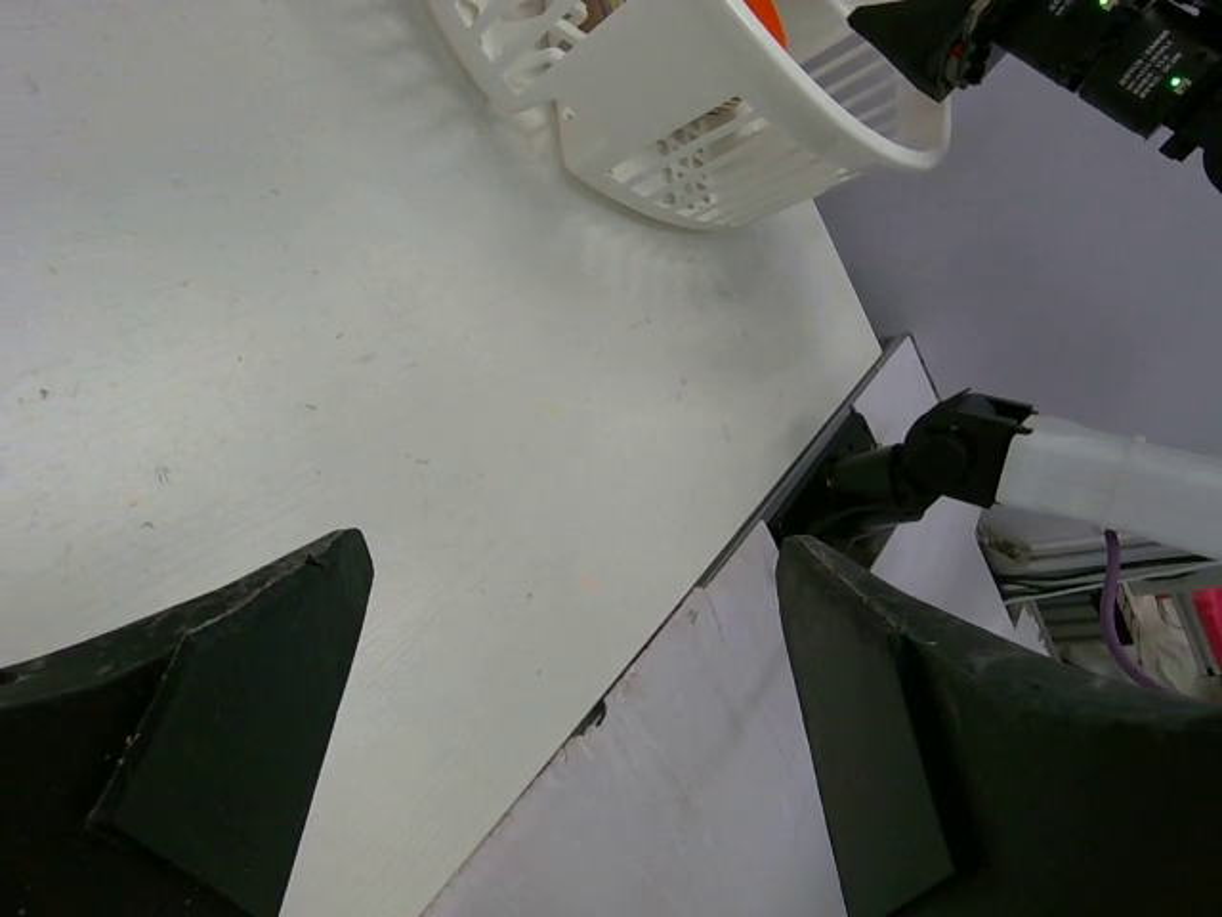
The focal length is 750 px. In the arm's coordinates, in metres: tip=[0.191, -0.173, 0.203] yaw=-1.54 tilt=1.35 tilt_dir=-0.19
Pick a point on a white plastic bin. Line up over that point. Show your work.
White plastic bin: at (812, 119)
Going straight down, the gripper lands at: (230, 645)
Offset right in the image ≈ 0.185 m
Offset up in the image ≈ 0.270 m
Image right, in the arm's axes = (cos(yaw), sin(yaw)) = (cos(-1.54), sin(-1.54)) = (0.031, -1.000)
Image up, in the arm's axes = (-sin(yaw), cos(yaw)) = (1.000, 0.031)
Move = offset right × image right + offset up × image up = 0.185 × (0.031, -1.000) + 0.270 × (1.000, 0.031) = (0.276, -0.177) m
Target = tip + move = (0.191, -0.173) + (0.276, -0.177) = (0.467, -0.350) m
Length of the move = √(0.276² + (-0.177)²) = 0.328 m
Lined up before the move (within 0.02 m)? 0.328 ≥ 0.02, so no
